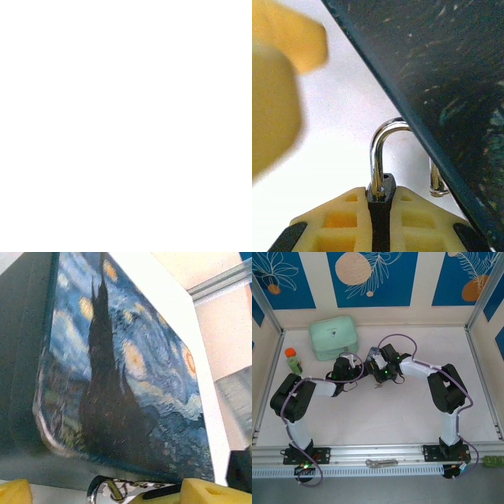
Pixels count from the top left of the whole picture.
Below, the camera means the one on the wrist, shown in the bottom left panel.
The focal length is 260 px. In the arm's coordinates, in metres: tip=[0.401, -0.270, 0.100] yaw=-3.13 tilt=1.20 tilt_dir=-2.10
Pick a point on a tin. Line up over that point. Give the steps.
Tin: pixel (107, 371)
Spot straight below the gripper: (97, 491)
Offset right in the image ≈ 0.005 m
Offset up in the image ≈ 0.053 m
Image right, in the arm's axes = (cos(yaw), sin(yaw)) = (cos(-3.13), sin(-3.13)) = (-1.000, -0.012)
Image up, in the arm's axes = (-sin(yaw), cos(yaw)) = (0.012, -1.000)
Move = offset right * image right + offset up * image up = 0.005 * (-1.000, -0.012) + 0.053 * (0.012, -1.000) = (-0.004, -0.053) m
Target = tip + move = (0.401, -0.270) + (-0.004, -0.053) = (0.397, -0.323) m
Distance to move = sqrt((-0.004)^2 + (-0.053)^2) = 0.053 m
Already lined up (within 0.02 m)? 0.053 >= 0.02, so no
